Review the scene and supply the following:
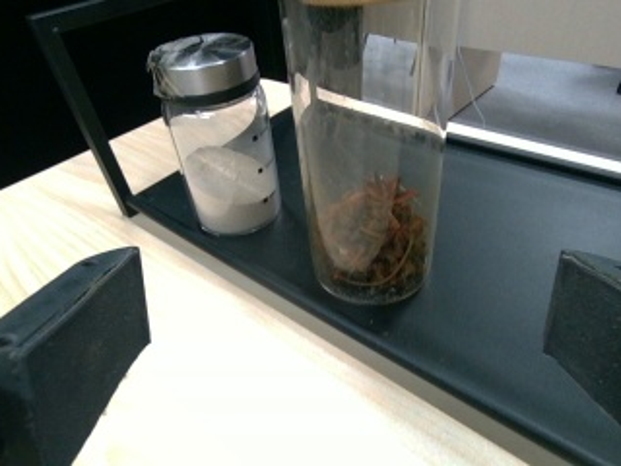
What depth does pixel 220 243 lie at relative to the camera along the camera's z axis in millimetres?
264

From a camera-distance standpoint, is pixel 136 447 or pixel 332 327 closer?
pixel 136 447

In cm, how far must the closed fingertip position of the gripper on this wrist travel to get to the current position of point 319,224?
9.0

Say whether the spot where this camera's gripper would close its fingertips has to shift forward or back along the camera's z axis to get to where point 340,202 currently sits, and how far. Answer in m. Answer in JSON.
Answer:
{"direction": "forward", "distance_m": 0.070}

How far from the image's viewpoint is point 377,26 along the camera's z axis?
135 mm

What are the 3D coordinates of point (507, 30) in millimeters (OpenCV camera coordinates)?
(635, -654, 1362)

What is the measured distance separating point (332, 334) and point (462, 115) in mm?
1834

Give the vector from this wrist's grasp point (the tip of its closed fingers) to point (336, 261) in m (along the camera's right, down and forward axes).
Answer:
(0.006, 0.005, 0.094)

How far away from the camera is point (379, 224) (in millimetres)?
188

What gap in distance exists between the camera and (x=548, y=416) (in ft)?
0.55

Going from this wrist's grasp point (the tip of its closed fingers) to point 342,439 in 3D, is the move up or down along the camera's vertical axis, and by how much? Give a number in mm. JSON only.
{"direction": "down", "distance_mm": 77}

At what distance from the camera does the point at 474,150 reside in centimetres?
32.4

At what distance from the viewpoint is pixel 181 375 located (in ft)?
0.67

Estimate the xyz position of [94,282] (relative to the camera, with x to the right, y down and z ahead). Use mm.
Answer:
(-37, 9, 72)

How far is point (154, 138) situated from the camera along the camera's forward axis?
405 mm

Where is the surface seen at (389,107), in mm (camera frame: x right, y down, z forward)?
(28, -45, 153)

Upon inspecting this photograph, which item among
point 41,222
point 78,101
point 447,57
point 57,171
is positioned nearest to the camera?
point 447,57

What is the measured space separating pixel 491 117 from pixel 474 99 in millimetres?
173

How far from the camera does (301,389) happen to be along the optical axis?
0.19m

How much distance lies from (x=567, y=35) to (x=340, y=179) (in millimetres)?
1442

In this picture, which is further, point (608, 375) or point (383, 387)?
point (383, 387)

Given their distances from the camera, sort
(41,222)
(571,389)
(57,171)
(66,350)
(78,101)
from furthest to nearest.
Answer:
(57,171)
(41,222)
(78,101)
(571,389)
(66,350)

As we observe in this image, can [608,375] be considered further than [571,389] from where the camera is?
No

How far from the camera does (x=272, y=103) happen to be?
45.3cm

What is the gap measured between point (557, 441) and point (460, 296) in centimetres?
7.9

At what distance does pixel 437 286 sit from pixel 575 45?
139.9 centimetres

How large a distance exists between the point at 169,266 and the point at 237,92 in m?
0.12
